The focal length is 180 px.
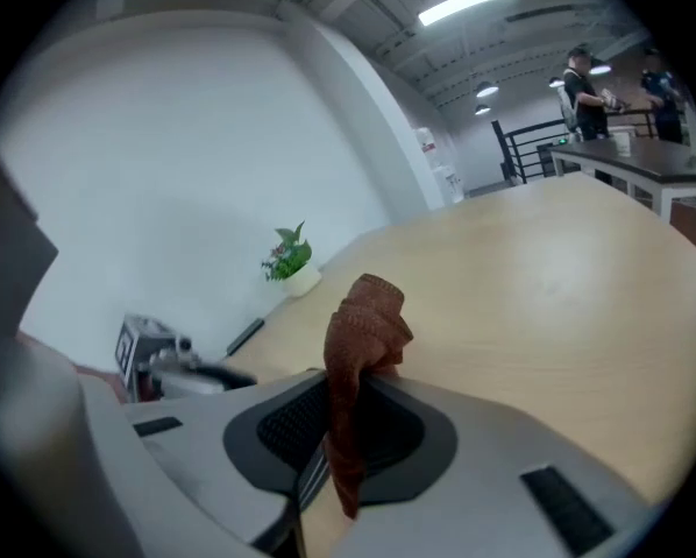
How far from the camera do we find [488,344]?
0.471ft

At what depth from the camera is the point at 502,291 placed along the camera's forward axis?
182mm

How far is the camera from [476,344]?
0.498 feet

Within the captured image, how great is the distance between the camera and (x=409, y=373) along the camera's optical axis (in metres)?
0.170

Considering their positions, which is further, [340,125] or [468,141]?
[468,141]

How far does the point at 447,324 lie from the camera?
195 mm

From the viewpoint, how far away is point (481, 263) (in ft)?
0.806

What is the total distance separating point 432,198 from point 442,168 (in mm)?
733

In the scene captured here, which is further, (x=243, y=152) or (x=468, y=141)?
(x=468, y=141)

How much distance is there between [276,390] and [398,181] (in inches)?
55.31

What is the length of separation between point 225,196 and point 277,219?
0.228 meters

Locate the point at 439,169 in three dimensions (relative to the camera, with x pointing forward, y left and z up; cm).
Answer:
(156.3, -96.2, 115.6)

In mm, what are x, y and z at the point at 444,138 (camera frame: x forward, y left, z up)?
(3239, -2290, 3370)

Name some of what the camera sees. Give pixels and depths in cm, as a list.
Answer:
- bunched cloth [366,323]: 9.6 cm

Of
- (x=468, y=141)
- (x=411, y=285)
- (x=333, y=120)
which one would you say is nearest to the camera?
(x=411, y=285)

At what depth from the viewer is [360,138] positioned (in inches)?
43.58

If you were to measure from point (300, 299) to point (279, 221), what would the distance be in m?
0.366

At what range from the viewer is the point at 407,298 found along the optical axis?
0.923ft
